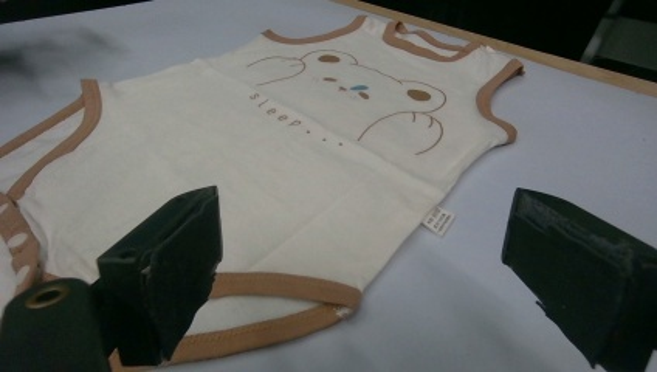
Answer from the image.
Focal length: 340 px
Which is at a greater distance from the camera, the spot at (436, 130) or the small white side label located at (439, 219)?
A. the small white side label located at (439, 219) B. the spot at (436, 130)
B.
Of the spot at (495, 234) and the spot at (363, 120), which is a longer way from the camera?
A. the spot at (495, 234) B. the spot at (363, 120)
B.
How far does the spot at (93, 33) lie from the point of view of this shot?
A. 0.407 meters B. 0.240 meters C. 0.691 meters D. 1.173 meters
A.
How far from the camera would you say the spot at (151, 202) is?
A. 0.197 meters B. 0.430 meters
A.
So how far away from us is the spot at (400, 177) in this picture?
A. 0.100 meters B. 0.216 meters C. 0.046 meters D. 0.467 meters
B.
